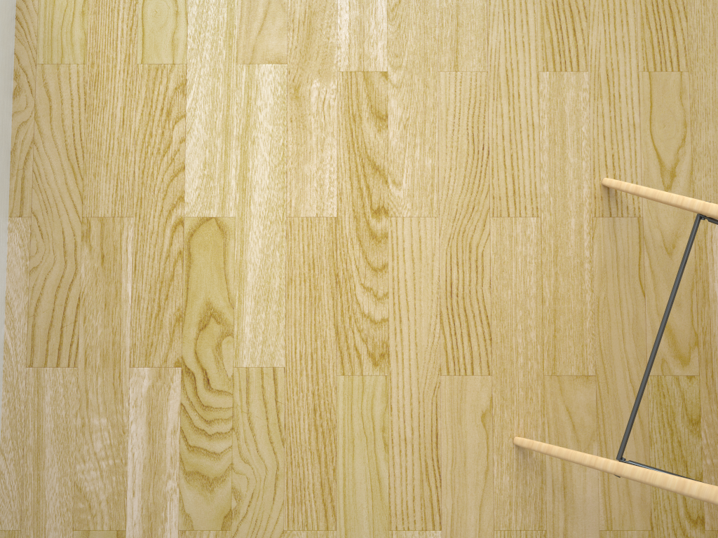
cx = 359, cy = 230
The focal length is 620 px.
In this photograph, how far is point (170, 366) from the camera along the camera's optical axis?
35.9 inches

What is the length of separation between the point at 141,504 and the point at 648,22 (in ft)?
3.42

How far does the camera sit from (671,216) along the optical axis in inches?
36.5

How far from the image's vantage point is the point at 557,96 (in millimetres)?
938

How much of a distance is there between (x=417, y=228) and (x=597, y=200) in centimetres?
27

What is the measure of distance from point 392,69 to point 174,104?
13.1 inches

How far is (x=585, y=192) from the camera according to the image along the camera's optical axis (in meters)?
0.93

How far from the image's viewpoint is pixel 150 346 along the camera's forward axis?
915mm

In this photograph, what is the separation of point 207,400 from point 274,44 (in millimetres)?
541

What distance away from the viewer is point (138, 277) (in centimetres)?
92

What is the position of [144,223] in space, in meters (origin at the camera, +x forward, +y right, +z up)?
(0.93, -0.32, 0.01)

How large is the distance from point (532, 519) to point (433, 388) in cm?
23

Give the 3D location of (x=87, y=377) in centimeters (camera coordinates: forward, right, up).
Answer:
(91, -40, -22)

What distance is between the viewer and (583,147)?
93 cm

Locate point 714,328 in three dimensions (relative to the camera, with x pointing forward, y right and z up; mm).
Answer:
(916, 525, -145)

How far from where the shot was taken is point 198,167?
931 mm

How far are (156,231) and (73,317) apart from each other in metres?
0.17

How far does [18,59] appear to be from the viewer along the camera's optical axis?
94cm
